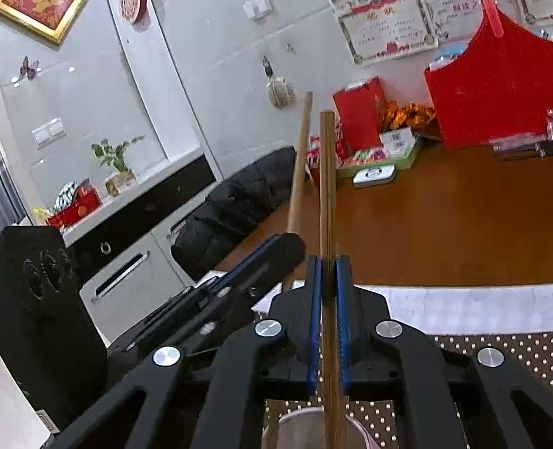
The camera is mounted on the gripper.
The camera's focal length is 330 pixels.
camera range to the spot at pixel (151, 95) (mm):
1512
camera range to the spot at pixel (226, 224) (mm):
829
camera range to the spot at pixel (266, 271) (mm):
150
camera range to the spot at pixel (176, 39) (mm):
1257
camera range to the spot at pixel (84, 384) (mm):
102
